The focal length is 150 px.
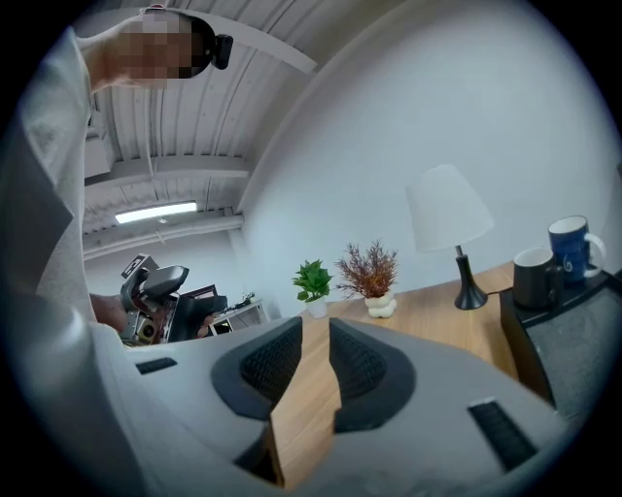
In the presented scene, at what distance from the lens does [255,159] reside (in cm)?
192.6

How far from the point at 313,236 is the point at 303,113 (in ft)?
4.388

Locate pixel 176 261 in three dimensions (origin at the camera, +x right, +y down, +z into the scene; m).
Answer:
(-3.287, 0.362, 2.764)

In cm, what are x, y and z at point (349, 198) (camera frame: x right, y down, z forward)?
(28.9, -38.0, 110.1)

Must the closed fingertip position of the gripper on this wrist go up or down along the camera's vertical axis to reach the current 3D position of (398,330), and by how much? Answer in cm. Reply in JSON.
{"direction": "down", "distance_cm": 19.1}

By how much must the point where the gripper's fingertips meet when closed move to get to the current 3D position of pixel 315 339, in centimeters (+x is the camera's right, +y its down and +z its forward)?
(1.7, 30.5, 40.2)

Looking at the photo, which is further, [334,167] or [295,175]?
[295,175]

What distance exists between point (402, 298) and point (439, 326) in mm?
258

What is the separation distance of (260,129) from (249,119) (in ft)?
0.692

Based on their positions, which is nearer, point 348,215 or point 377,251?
point 377,251

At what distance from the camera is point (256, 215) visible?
97.37 inches

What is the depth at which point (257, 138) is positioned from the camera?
1754mm

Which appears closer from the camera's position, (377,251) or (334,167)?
(377,251)

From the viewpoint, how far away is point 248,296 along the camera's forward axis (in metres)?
2.867

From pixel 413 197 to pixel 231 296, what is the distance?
13.491 ft

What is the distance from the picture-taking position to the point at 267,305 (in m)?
2.971

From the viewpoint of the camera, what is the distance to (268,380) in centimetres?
6.4

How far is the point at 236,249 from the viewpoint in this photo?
11.135 feet

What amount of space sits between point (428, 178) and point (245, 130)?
2318 millimetres

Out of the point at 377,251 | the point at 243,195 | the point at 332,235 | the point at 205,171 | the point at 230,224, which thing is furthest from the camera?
the point at 230,224

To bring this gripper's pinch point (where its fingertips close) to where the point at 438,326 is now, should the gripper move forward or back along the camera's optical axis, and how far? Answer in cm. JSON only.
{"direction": "forward", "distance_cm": 16.9}

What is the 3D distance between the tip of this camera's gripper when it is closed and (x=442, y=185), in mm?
368

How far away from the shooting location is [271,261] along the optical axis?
7.742 feet

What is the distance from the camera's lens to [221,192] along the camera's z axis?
9.152ft

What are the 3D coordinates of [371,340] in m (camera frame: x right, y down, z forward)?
(0.034, 0.055, 0.073)

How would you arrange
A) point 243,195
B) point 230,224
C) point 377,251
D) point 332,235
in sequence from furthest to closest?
point 230,224
point 243,195
point 332,235
point 377,251

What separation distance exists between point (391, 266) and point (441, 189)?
0.298 metres
